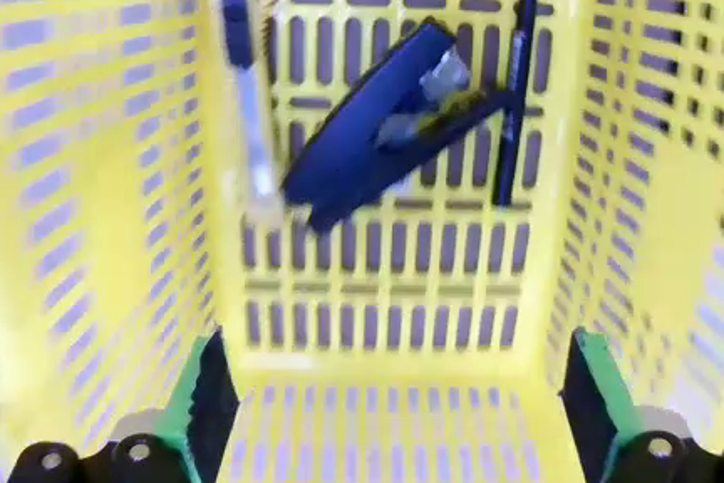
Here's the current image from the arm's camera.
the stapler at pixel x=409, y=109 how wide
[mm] 49
